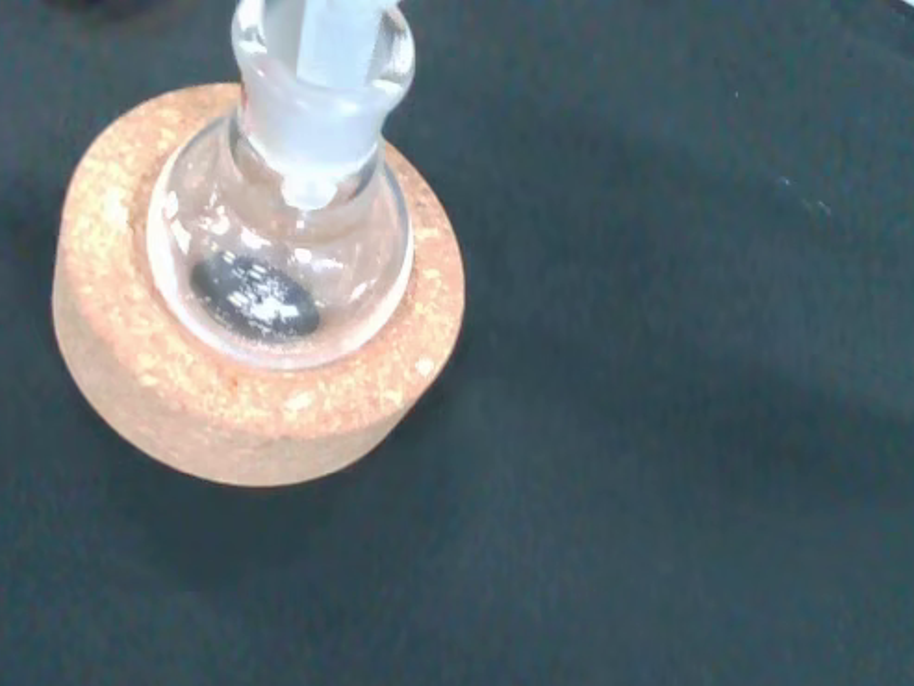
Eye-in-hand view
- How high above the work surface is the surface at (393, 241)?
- 4.2 cm
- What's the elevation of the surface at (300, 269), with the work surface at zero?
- 4.1 cm
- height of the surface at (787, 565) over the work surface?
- 0.0 cm
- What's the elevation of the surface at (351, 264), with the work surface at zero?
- 4.2 cm
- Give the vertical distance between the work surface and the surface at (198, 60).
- 0.0 cm
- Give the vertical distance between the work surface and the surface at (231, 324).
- 3.2 cm
